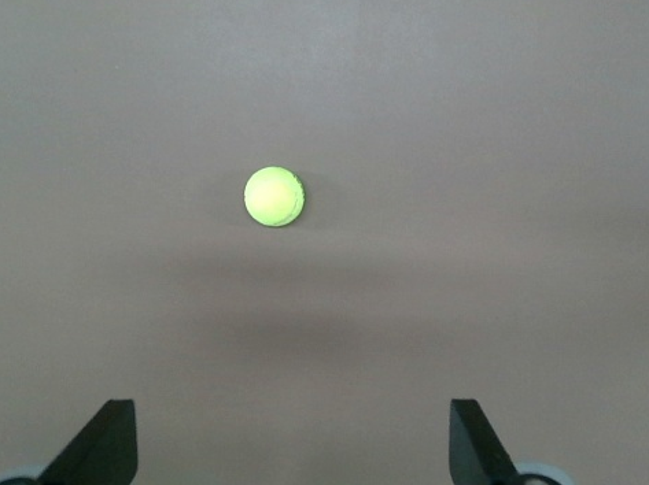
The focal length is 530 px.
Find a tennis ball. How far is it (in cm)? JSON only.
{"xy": [276, 197], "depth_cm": 56.7}
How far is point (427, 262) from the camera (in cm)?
62.9
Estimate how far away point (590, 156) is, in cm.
61.0
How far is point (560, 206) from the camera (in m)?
0.619
